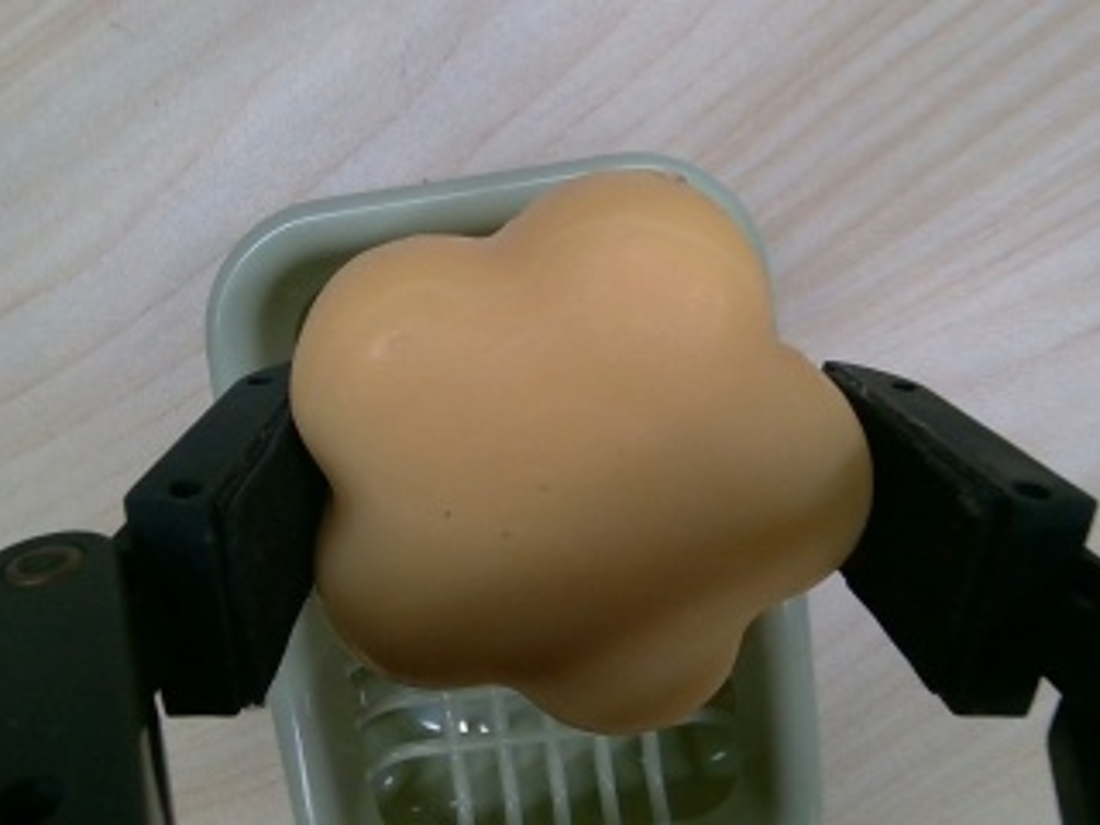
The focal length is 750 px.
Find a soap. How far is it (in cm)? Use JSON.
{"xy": [589, 452], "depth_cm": 7.3}
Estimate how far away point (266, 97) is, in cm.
13.9
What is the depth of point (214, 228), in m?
0.142
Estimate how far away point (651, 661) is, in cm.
8.0
